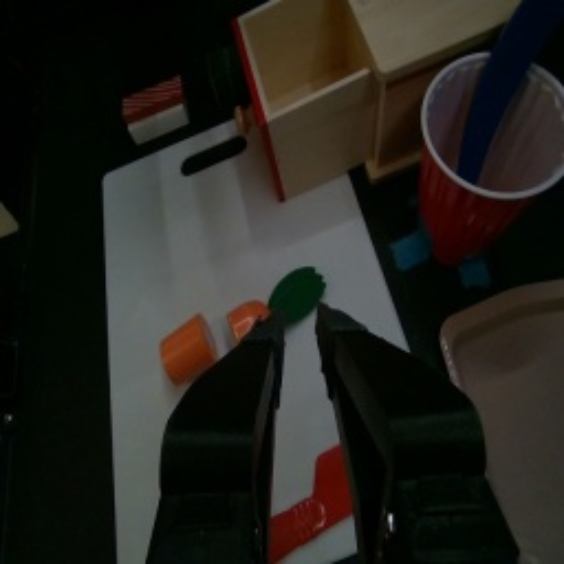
Which one is more distant from the lens: the stub at 190,346 or the red cup at 463,212? Tell me briefly.

The stub is the farther one.

How far back from the lens is the white board at 166,232? Tell me briefly.

Around 38cm.

Give the depth of pixel 247,179 relative to the camera. Tell me briefly.

I'd estimate 39cm.

Give me the depth of pixel 115,150. Tell me briefly.

That's 44cm.

